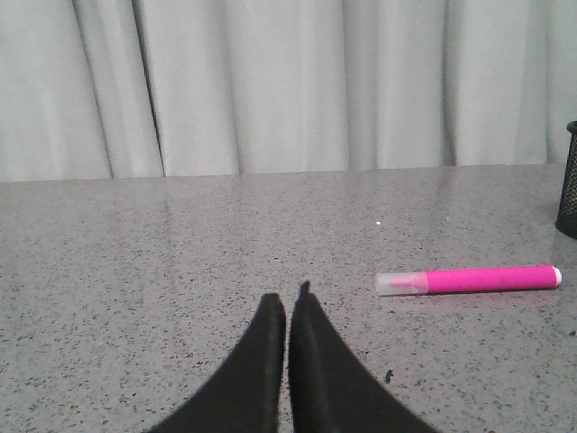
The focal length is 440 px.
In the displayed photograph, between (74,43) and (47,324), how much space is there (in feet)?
1.314

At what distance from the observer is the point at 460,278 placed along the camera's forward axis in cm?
31.6

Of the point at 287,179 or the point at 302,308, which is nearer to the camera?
the point at 302,308

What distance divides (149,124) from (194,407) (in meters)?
0.580

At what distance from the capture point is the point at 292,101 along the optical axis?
0.602 metres

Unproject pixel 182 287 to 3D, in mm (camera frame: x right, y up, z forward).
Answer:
(-81, -67, 338)

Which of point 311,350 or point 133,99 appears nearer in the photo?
point 311,350

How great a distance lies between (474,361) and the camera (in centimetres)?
25.2

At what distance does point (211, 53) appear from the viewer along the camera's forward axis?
574mm

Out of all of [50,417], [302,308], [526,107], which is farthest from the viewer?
[526,107]

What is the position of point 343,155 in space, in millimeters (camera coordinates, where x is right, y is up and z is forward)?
(77, 61, 630)

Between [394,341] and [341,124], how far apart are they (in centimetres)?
39.2

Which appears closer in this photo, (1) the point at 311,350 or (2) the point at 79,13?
(1) the point at 311,350

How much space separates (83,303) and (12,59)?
0.408 m

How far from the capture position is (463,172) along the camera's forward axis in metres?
0.608

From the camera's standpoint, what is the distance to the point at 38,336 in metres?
0.287

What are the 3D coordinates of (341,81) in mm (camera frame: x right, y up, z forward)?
(70, 156, 595)

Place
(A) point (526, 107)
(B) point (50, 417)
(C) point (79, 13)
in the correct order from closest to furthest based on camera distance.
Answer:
(B) point (50, 417) → (C) point (79, 13) → (A) point (526, 107)

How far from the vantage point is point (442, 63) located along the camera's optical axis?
61.4 cm

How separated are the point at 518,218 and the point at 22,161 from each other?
0.626m

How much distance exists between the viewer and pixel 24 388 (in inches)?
9.59

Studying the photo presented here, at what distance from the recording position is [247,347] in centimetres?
8.5

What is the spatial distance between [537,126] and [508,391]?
1.657ft
